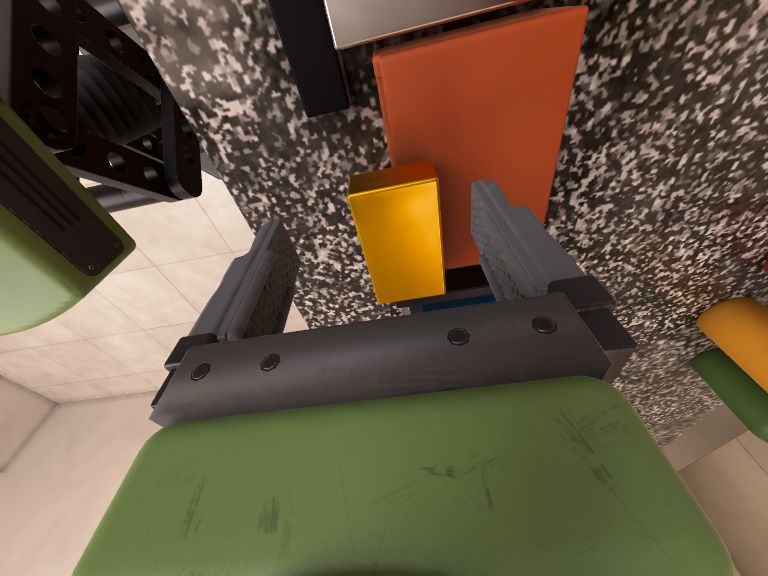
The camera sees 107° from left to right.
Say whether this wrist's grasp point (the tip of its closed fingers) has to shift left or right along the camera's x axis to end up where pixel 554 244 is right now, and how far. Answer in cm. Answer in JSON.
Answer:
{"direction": "right", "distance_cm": 5.8}

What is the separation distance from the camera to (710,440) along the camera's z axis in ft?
3.48

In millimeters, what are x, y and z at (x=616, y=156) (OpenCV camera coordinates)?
(187, -106, 231)

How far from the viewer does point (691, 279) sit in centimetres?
32.4

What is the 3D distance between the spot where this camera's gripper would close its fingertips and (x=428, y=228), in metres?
0.03

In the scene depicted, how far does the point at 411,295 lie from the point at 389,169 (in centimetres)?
8.3

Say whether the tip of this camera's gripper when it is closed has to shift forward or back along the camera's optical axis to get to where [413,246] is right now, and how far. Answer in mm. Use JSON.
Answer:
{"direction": "forward", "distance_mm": 23}

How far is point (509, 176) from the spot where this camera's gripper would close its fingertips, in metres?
0.09

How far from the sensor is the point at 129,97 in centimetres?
43.3

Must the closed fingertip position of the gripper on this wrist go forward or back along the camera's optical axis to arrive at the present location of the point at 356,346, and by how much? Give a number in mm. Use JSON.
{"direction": "back", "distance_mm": 85}

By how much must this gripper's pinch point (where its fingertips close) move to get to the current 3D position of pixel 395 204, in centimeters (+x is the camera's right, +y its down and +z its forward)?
(0.9, -1.2, 0.4)

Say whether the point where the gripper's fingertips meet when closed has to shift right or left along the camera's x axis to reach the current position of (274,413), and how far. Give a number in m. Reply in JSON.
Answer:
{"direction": "left", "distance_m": 0.019}

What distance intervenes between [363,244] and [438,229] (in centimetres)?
4.5

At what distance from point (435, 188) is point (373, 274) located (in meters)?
0.07

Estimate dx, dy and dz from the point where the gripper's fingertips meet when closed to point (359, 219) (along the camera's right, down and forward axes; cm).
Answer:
(-1.1, -0.6, 1.0)

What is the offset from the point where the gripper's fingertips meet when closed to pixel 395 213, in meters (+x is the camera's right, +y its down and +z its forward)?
(0.009, -0.008, 0.008)

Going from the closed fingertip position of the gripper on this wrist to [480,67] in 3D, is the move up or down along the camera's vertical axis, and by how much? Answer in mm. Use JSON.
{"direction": "up", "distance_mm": 76}

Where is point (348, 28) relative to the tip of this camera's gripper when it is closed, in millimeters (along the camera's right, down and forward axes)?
(-16, -106, 3)

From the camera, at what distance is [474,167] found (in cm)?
17.4

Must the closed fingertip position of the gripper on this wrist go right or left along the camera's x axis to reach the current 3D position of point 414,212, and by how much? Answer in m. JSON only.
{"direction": "right", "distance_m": 0.020}
